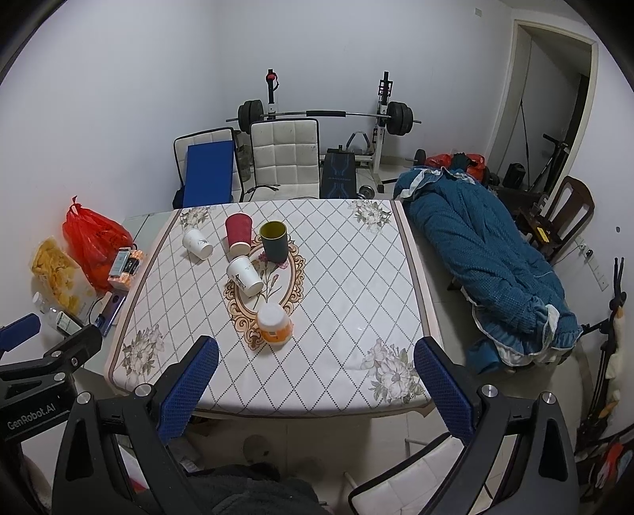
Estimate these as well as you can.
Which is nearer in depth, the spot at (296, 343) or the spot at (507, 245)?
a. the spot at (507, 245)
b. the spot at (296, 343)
b
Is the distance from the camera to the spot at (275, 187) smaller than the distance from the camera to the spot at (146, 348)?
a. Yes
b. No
b
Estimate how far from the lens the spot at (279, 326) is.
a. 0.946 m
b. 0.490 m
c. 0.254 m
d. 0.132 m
b
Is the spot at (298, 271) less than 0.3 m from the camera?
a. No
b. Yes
a
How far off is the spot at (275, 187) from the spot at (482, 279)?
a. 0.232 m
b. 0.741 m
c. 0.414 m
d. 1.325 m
d
